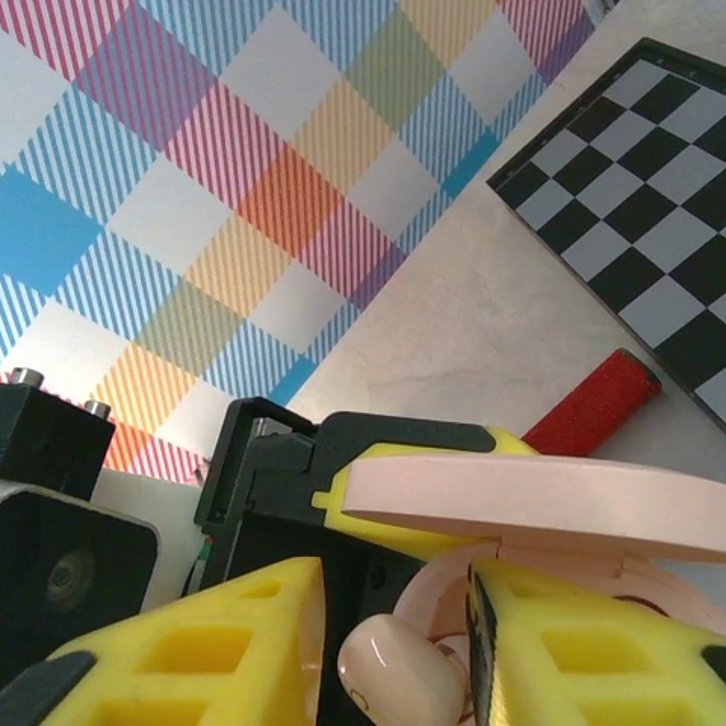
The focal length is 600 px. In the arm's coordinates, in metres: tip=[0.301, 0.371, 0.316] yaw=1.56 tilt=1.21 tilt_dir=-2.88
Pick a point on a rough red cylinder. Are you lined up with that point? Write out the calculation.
Rough red cylinder: pixel (592, 407)
Going straight down, the gripper lands at: (451, 611)
Offset right in the image ≈ -0.032 m, after correcting for the viewing angle (in raw pixels, the point is right of the landing spot)
Offset up in the image ≈ 0.187 m
Image right, in the arm's axes = (cos(yaw), sin(yaw)) = (cos(1.56), sin(1.56)) = (0.011, 1.000)
Image up, in the arm's axes = (-sin(yaw), cos(yaw)) = (-1.000, 0.011)
Move = offset right × image right + offset up × image up = -0.032 × (0.011, 1.000) + 0.187 × (-1.000, 0.011) = (-0.187, -0.030) m
Target = tip + move = (0.301, 0.371) + (-0.187, -0.030) = (0.114, 0.341) m
Distance to move = √((-0.187)² + (-0.030)²) = 0.189 m
Lined up (within 0.02 m)? 0.189 ≥ 0.02, so no
